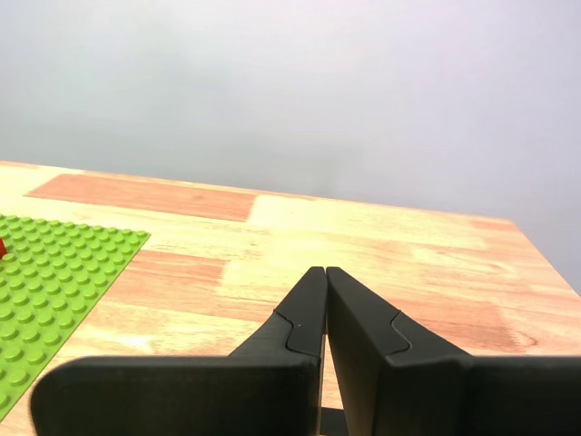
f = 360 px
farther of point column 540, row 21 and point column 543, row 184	Point column 543, row 184.
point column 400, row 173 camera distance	102.9 cm.
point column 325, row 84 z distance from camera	92.7 cm.
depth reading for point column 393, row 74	90.0 cm.
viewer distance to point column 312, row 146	101.4 cm.
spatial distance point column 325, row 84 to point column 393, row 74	17.3 cm.
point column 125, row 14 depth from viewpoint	88.3 cm.
